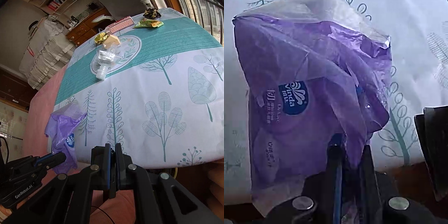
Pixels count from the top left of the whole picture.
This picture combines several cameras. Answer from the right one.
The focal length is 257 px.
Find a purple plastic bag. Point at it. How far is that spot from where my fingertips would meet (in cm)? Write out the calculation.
Where the fingertips would meet: pixel (343, 155), depth ≈ 13.1 cm
Purple plastic bag: pixel (303, 74), depth ≈ 11.2 cm
Ahead = object depth - fingertip depth = 11.2 - 13.1 = -1.9 cm
Right of the fingertips ≈ -1.8 cm
Down from the fingertips ≈ -4.1 cm
Straight-line distance = √(ahead² + right² + down²) = √((-1.9)² + (-1.8)² + (-4.1)²) = 4.9 cm
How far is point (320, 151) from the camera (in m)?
0.116
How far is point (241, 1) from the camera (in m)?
0.237
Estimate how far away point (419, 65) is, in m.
0.243
